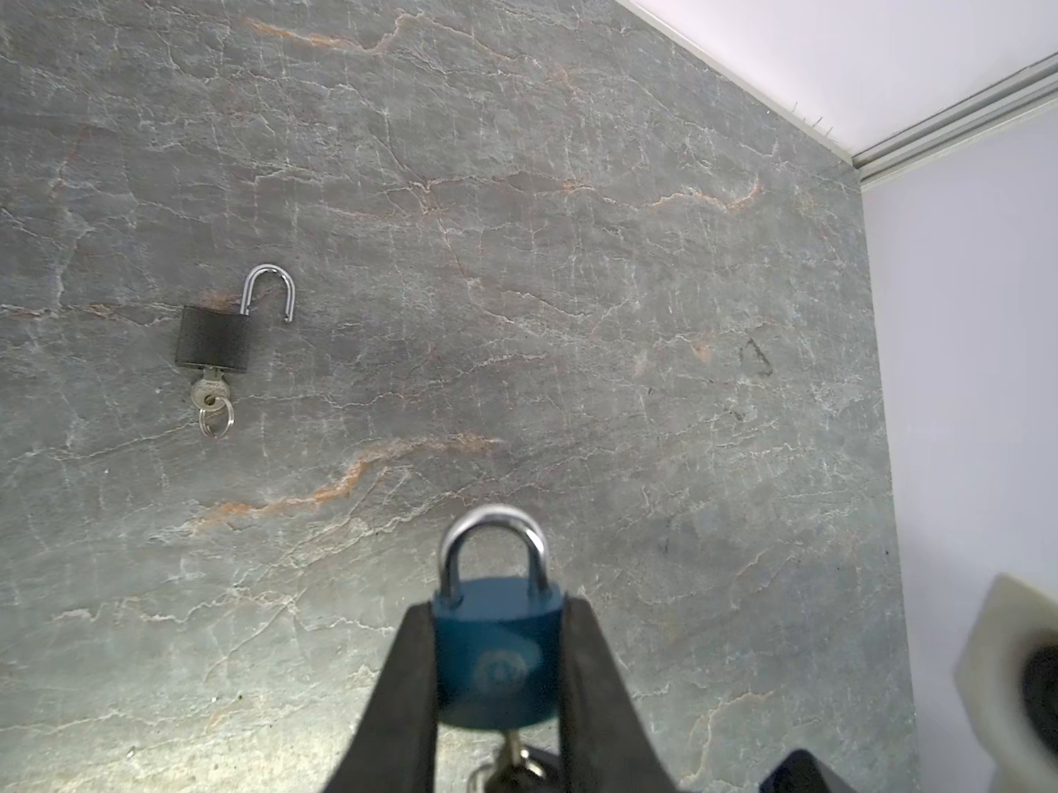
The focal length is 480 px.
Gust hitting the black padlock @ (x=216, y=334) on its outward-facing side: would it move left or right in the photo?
right
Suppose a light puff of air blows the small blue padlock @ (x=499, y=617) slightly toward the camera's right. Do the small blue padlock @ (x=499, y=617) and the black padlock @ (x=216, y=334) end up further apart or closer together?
further apart
